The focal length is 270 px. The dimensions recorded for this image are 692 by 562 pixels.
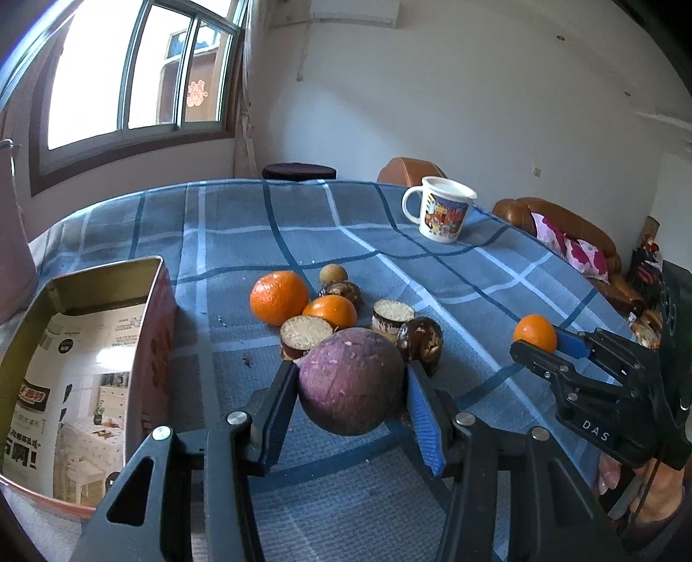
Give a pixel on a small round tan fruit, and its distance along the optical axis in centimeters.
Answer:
(333, 273), 25.0 centimeters

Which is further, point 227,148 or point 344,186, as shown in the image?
point 227,148

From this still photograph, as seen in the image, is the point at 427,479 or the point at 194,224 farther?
the point at 194,224

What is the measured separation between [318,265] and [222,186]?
8.66 inches

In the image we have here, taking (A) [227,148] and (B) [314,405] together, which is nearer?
(B) [314,405]

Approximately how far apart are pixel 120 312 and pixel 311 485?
0.217m

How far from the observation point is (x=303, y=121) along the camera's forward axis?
2.057 metres

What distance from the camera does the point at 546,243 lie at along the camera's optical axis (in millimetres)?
1721

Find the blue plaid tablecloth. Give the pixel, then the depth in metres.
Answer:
[242, 225], 0.338 metres

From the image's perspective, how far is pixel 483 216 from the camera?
1.503 ft

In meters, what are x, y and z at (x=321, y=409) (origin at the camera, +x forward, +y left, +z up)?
(0.096, 0.010, -0.043)

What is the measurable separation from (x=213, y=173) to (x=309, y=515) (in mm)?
2259

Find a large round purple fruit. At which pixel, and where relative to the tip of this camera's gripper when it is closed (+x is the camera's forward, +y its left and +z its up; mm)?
[351, 381], offset (-35, -2, 4)

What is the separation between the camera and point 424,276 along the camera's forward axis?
31.1 cm

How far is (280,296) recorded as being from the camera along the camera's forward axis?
189 mm

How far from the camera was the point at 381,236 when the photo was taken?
0.398 meters

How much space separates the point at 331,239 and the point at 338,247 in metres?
0.028

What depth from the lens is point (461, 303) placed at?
27.4 centimetres

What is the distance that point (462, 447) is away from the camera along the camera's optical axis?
6.6cm

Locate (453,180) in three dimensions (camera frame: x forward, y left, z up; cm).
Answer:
(225.4, -101.4, 114.2)
